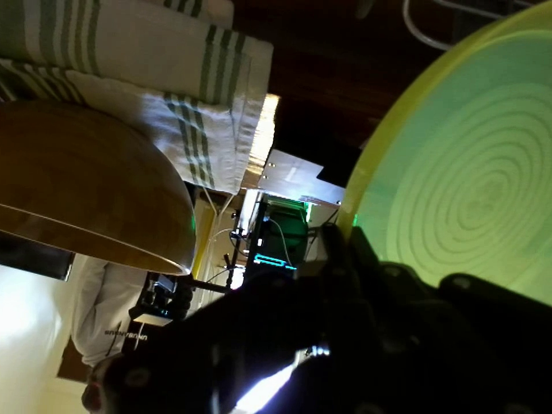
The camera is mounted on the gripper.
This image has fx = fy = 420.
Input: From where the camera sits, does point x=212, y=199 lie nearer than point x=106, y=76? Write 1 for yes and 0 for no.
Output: 0
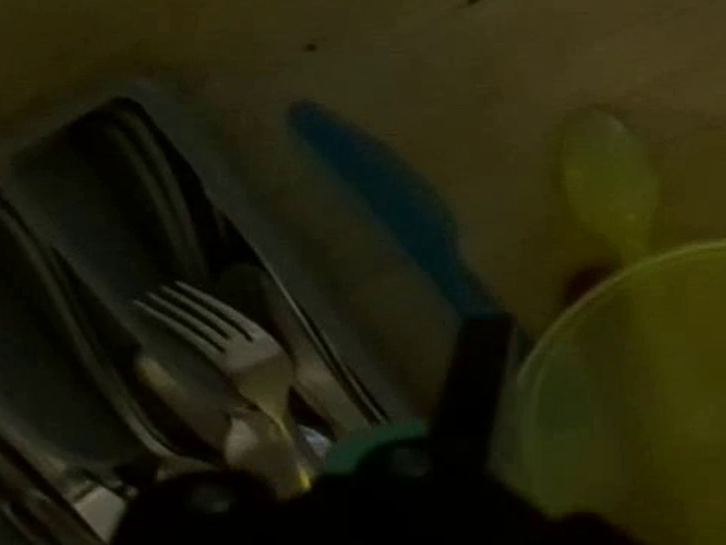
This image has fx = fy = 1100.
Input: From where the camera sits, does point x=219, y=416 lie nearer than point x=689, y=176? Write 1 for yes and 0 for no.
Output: 0
